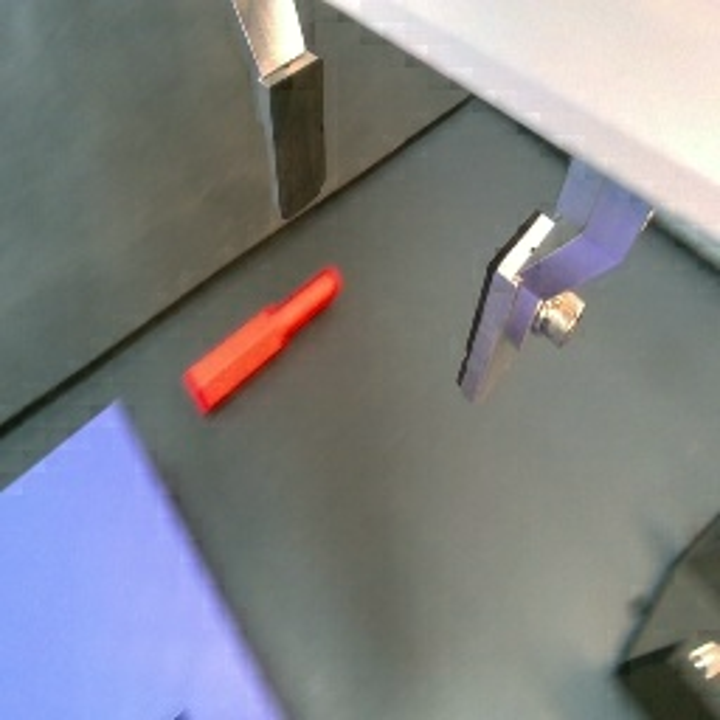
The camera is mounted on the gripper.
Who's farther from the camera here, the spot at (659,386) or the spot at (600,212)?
The spot at (659,386).
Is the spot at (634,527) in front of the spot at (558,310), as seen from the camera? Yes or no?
No.
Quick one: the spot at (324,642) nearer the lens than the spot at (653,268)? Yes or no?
Yes.
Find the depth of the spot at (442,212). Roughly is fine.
Around 0.33 m.
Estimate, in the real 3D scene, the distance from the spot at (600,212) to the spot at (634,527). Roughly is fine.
Around 0.19 m.
